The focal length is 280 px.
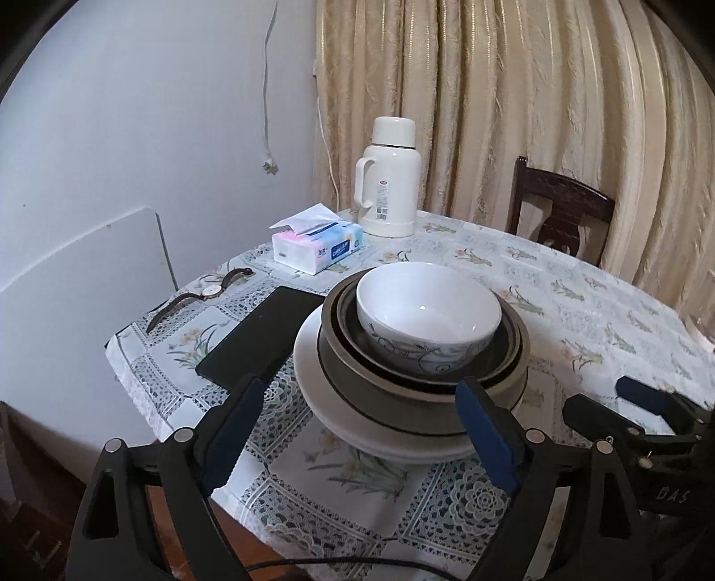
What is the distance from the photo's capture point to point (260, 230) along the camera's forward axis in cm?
102.8

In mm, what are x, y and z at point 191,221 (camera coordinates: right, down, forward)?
(-543, -263, 748)

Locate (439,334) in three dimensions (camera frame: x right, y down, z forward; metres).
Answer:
(0.066, 0.025, 0.216)

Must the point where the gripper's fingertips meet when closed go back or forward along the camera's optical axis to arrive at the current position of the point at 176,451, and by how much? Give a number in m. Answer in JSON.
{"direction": "back", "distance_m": 0.073}

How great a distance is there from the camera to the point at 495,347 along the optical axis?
195 mm

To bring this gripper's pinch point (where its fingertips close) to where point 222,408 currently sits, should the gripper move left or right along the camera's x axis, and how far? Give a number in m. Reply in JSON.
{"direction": "left", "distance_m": 0.046}

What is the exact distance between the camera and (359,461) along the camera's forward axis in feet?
0.581

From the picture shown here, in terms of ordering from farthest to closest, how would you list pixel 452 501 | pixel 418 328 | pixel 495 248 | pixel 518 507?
1. pixel 495 248
2. pixel 418 328
3. pixel 452 501
4. pixel 518 507

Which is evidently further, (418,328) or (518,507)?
(418,328)

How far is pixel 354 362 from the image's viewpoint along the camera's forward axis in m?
0.163

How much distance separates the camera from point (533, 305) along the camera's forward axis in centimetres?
36.2

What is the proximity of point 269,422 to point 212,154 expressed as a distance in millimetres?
880

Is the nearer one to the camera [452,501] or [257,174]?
[452,501]

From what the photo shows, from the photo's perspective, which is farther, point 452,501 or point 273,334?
point 273,334

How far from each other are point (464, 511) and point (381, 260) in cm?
37.6

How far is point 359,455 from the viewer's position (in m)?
0.182

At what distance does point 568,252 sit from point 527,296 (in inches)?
23.02

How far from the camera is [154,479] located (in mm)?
52

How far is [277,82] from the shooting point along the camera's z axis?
2.530ft

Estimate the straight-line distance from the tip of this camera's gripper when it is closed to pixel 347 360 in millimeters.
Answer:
34

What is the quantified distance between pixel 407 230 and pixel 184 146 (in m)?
0.721

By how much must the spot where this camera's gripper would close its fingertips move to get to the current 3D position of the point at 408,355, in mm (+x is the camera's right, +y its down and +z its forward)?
(32, -1, 40)

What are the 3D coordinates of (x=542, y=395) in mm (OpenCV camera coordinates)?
(187, 94, 223)

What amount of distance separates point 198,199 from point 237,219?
0.618 feet

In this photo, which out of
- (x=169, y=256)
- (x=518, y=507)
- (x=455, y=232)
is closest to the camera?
(x=518, y=507)

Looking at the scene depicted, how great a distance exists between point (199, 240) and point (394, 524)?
3.077ft

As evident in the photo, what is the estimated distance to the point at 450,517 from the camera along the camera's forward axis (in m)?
0.137
